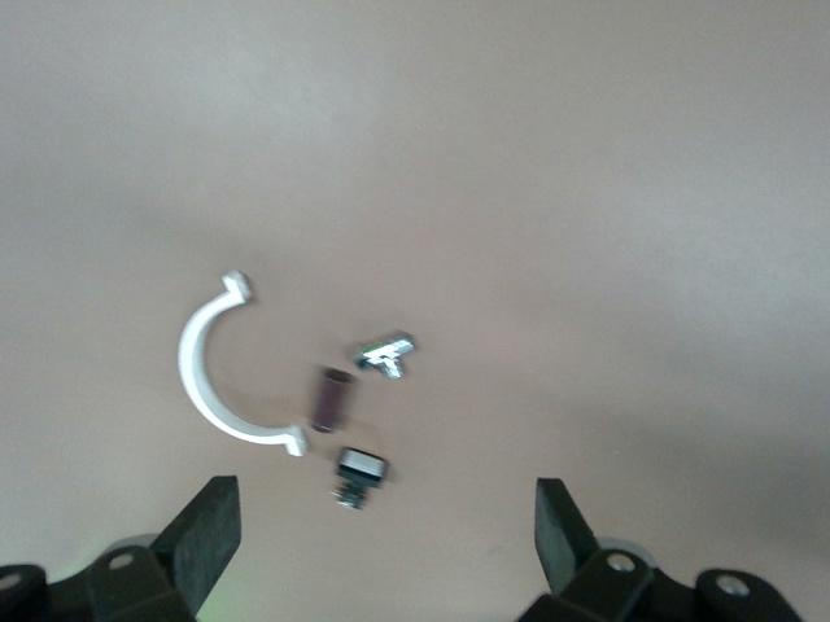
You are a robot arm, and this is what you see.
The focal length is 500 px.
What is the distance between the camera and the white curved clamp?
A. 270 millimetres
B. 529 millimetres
B. 529 millimetres
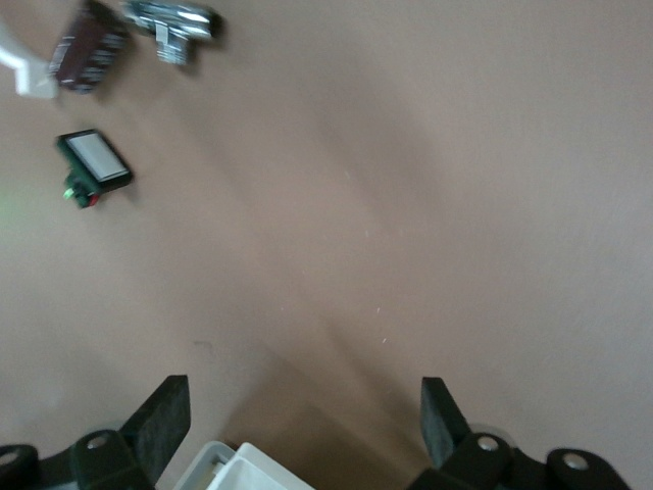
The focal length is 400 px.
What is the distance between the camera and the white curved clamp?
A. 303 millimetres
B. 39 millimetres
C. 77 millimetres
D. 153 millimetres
A. 303 millimetres
